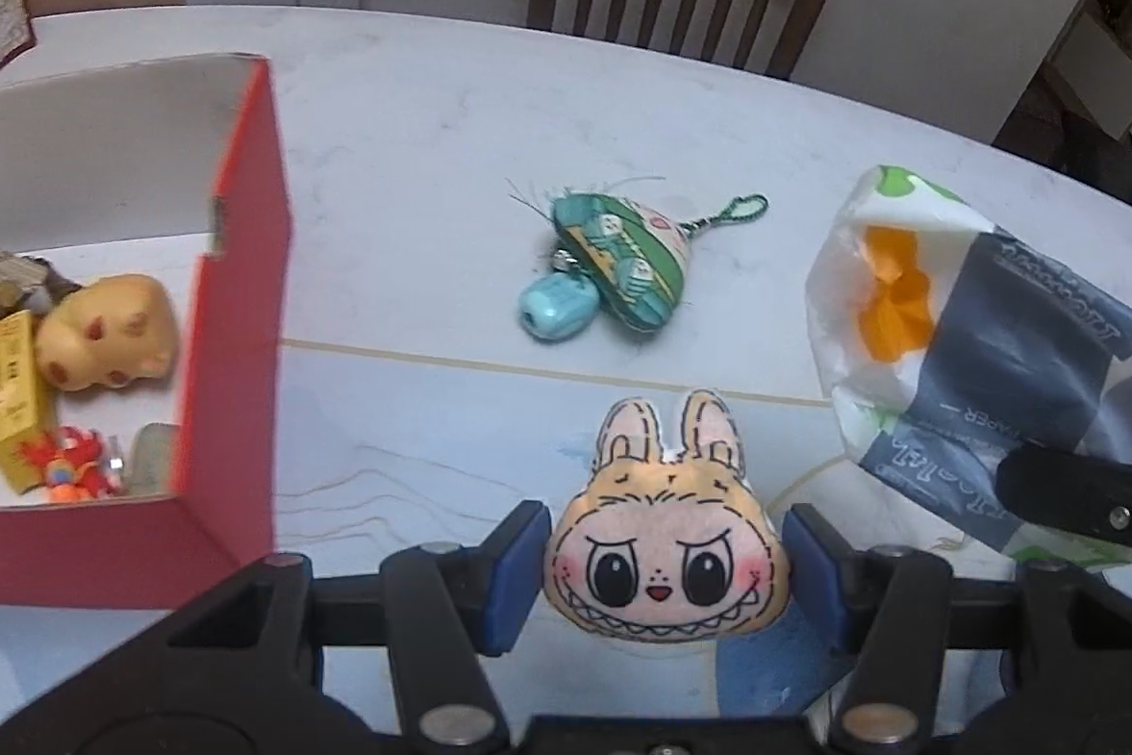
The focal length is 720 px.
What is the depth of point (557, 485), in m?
0.295
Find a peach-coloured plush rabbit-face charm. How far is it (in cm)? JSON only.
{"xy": [667, 547], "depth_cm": 13.4}
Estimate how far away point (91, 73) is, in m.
0.224
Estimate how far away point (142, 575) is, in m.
0.183
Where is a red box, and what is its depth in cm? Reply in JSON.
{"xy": [101, 162], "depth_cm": 25.9}
